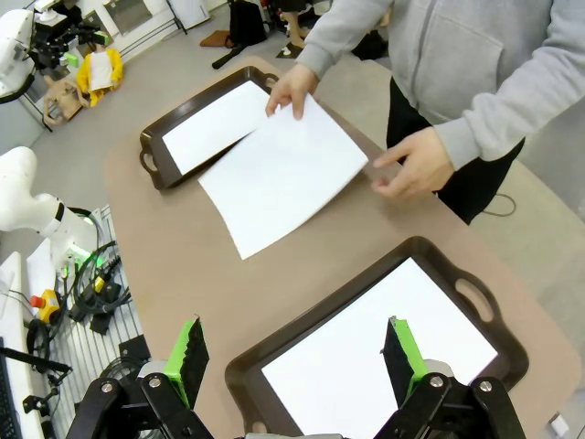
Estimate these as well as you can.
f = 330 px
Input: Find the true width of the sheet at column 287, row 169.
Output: Roughly 29.4 cm
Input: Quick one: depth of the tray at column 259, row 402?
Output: Roughly 46.1 cm
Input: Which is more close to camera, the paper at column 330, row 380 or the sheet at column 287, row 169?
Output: The paper
